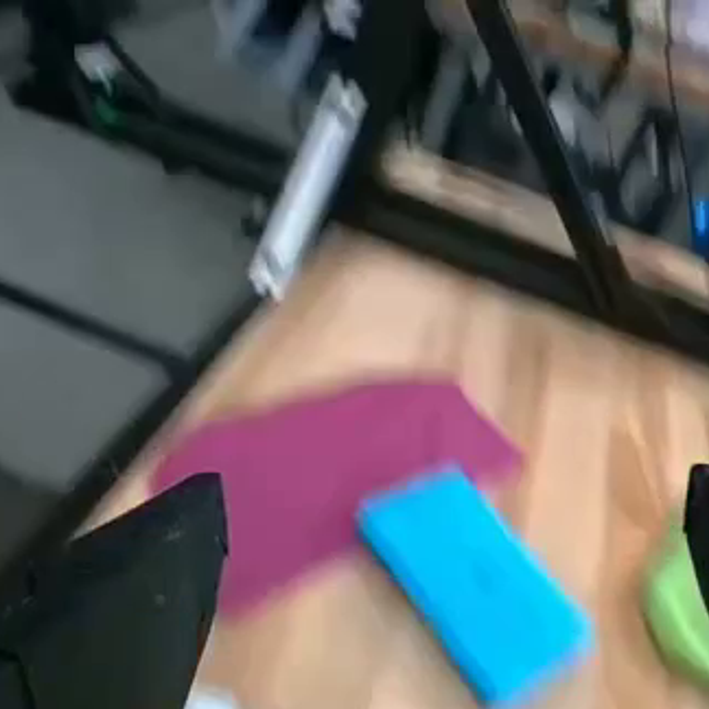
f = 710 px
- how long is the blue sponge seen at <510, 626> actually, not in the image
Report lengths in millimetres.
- ~107 millimetres
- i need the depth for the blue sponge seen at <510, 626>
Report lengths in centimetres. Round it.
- ~31 centimetres
